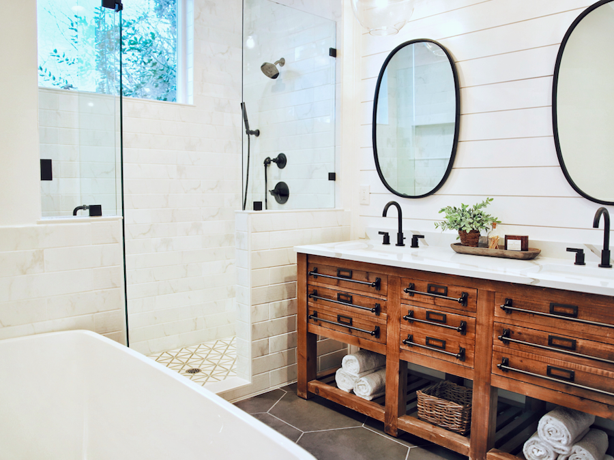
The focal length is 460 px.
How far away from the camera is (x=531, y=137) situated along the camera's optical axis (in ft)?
7.39

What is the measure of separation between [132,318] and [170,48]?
208cm

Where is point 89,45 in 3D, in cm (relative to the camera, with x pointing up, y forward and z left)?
(83, 210, 97)

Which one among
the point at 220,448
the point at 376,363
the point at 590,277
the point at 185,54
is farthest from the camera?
the point at 185,54

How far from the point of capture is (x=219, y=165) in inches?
147

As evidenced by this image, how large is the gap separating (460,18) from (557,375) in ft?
6.28

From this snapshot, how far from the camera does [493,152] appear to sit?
7.88 ft

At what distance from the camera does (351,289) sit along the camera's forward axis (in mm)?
2388

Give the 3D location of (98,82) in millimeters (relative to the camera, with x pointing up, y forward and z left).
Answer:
(671, 2119, 943)

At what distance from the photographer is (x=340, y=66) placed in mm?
3030

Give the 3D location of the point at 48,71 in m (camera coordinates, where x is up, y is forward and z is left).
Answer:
(0.69, 2.05, 1.13)

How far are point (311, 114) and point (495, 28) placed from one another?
3.83 ft

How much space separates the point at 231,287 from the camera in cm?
384

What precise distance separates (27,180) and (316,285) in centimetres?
147

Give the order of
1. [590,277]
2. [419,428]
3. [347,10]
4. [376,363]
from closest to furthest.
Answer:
1. [590,277]
2. [419,428]
3. [376,363]
4. [347,10]

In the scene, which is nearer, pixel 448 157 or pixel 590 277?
pixel 590 277

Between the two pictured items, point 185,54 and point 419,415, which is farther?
point 185,54

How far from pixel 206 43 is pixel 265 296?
82.4 inches

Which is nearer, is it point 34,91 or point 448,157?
point 34,91

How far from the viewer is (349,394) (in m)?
2.45

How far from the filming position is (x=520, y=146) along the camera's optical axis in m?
2.30

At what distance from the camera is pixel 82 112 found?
2077mm
